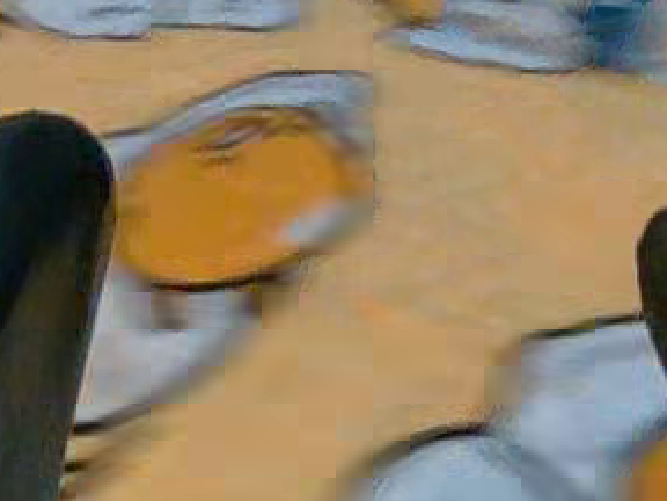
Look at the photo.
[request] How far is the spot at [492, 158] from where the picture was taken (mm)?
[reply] Roughly 480 millimeters from the viewpoint.
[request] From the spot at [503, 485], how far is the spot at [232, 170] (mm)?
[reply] Approximately 202 millimeters.
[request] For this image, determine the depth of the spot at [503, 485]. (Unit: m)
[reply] Close to 0.318 meters.
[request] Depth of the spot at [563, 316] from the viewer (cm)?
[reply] Estimated at 38.9 centimeters.
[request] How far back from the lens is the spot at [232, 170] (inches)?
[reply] 17.7 inches from the camera.
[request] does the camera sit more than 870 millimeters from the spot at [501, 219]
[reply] No
